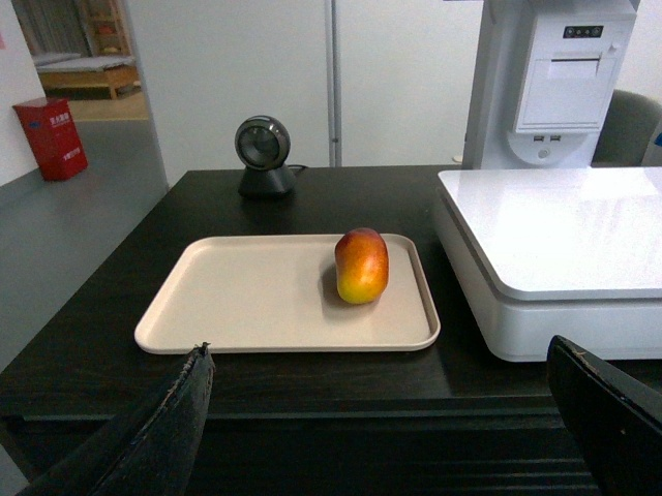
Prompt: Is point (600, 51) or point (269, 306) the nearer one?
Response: Point (269, 306) is nearer the lens.

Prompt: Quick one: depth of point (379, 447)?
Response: Approximately 36.2 centimetres.

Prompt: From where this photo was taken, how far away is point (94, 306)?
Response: It's 46.4 centimetres away.

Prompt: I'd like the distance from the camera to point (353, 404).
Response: 35.2 centimetres.

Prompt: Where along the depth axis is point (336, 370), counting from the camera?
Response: Depth: 38.0 centimetres.

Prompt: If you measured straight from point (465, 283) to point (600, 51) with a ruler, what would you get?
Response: About 36.7 centimetres, straight-line.

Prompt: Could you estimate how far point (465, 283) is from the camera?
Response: About 42.6 centimetres from the camera.

